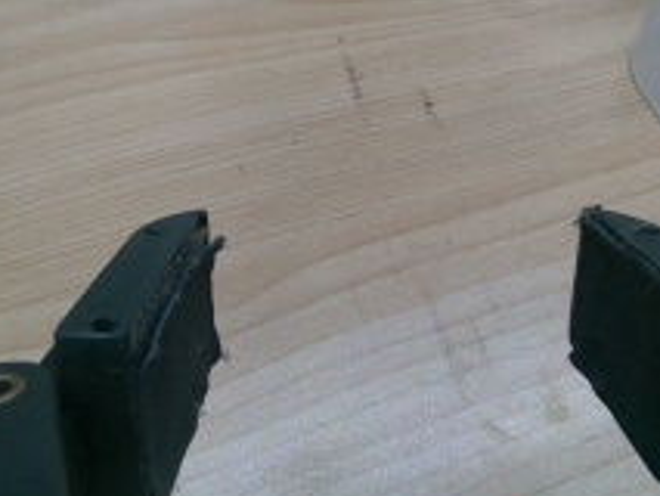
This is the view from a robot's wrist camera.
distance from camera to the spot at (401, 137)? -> Approximately 21.2 centimeters
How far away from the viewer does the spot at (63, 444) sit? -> Approximately 6.0 centimeters
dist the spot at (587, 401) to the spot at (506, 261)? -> Approximately 4.2 centimeters
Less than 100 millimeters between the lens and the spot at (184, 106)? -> No
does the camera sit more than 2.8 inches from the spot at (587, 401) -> Yes
